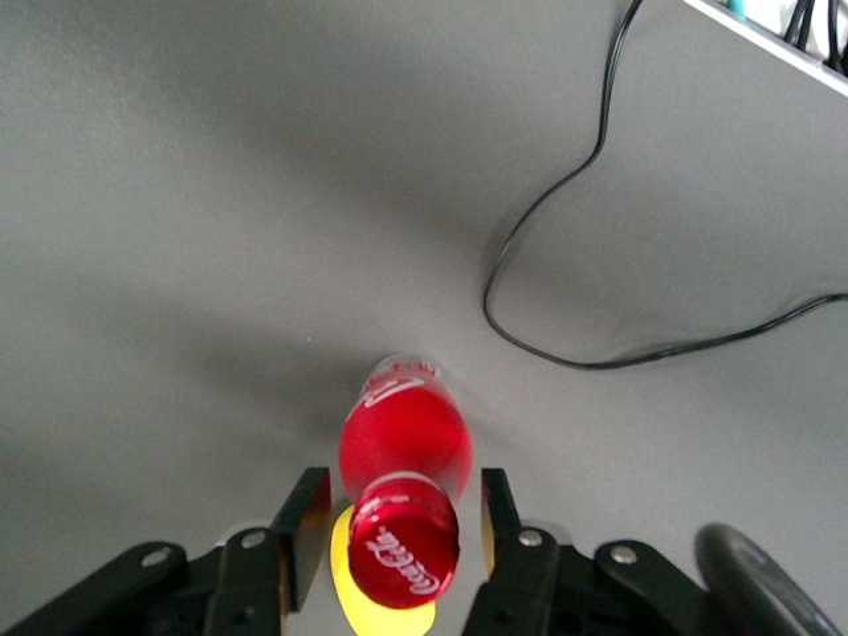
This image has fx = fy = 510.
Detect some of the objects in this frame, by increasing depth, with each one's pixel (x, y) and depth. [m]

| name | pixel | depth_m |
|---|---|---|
| red Coca-Cola bottle | [406, 453] | 0.155 |
| thin black cable | [806, 25] | 0.301 |

